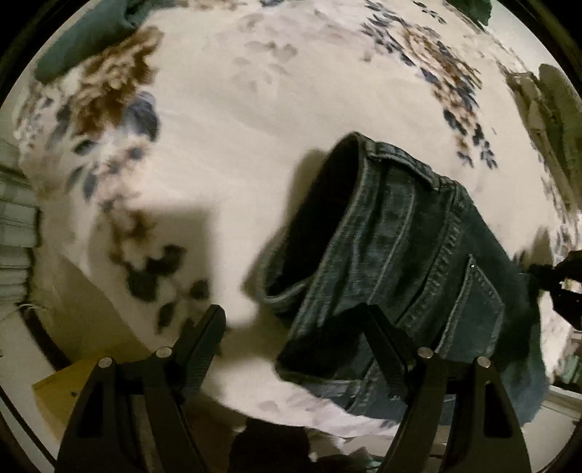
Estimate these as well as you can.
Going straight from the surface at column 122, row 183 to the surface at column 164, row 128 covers 0.041 m.
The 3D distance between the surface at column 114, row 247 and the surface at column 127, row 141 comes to 0.066 m.
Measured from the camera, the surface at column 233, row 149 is 0.112 m away.
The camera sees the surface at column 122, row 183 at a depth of 0.101 m.
